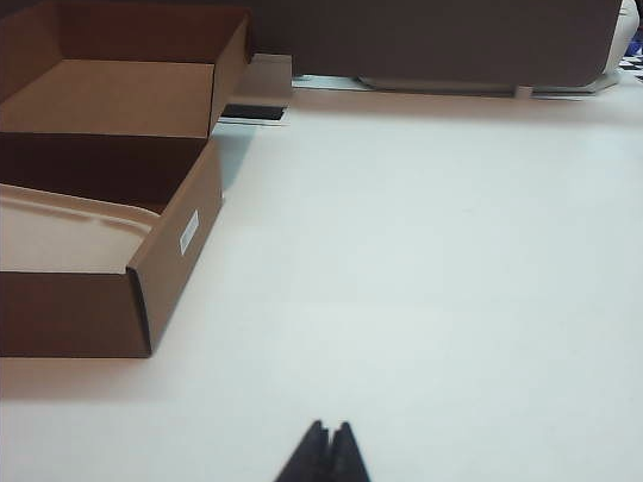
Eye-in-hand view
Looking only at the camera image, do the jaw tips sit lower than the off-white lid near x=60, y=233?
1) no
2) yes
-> 2
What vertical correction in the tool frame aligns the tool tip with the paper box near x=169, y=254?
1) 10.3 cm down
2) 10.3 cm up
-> 1
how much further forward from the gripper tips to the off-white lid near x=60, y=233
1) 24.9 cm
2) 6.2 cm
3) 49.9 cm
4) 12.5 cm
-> 1
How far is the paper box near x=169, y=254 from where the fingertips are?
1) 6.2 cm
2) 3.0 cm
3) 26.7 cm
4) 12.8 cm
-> 3
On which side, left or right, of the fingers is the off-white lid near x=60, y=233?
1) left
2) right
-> 1
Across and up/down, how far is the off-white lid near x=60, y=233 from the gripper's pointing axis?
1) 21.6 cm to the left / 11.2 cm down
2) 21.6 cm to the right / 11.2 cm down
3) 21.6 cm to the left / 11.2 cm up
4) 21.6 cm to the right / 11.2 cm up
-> 1
